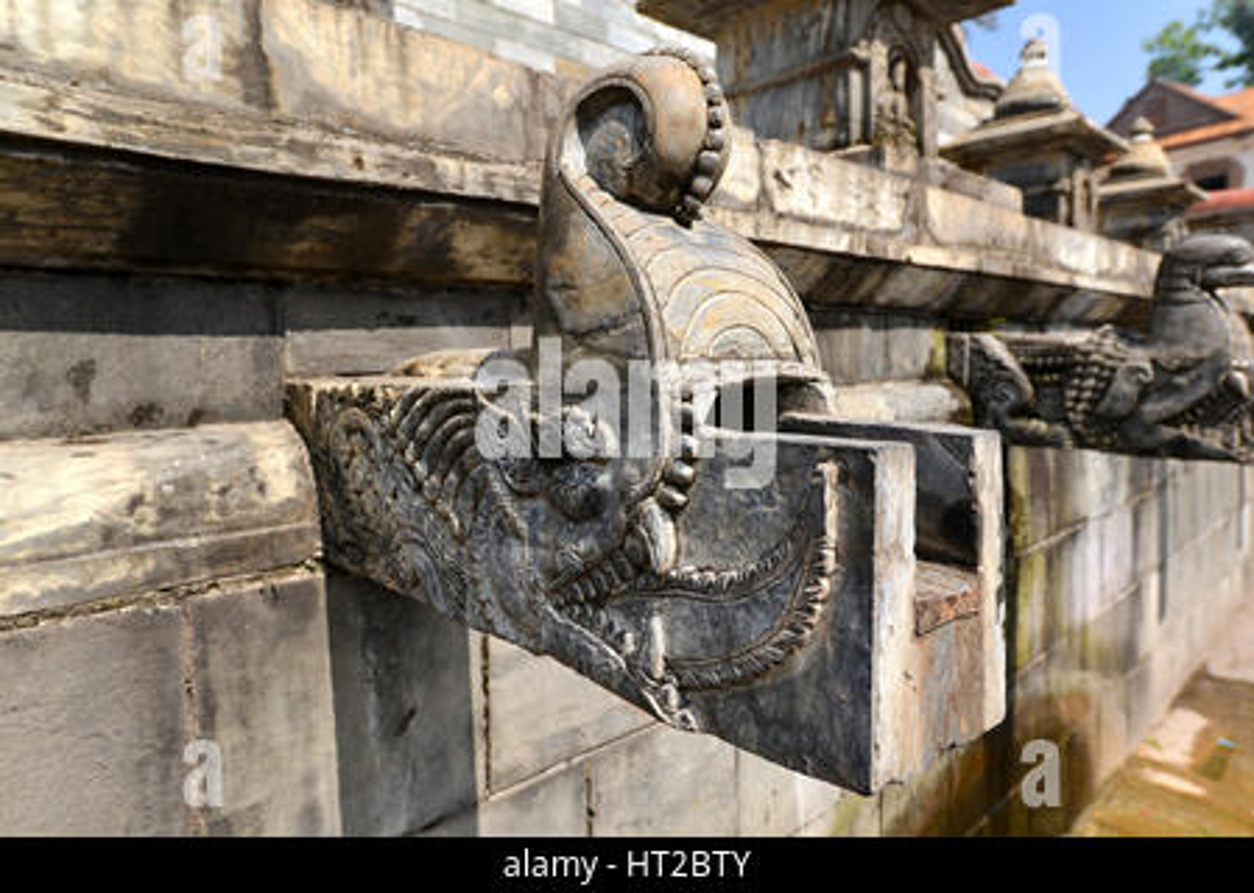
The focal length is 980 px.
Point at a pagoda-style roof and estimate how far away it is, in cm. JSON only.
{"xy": [1034, 121], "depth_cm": 420.9}
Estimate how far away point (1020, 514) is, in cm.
258.3
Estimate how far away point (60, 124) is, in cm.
101.9
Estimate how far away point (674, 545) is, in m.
0.94
